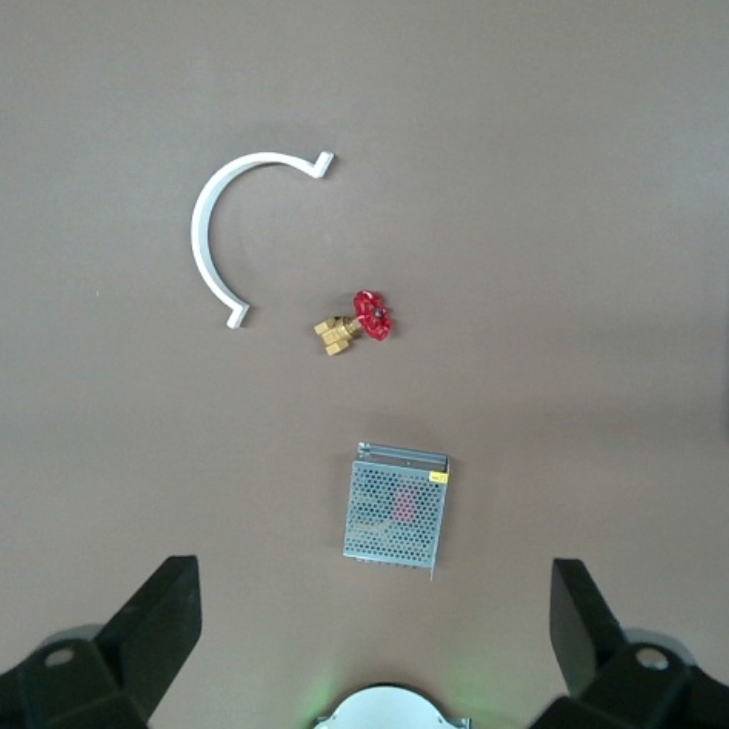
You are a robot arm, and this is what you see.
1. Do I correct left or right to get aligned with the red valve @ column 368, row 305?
left
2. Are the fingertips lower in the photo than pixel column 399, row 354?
yes
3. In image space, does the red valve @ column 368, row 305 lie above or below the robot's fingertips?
above
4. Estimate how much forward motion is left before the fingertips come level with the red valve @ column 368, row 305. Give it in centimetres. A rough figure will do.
42
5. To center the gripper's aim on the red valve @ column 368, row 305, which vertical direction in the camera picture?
up
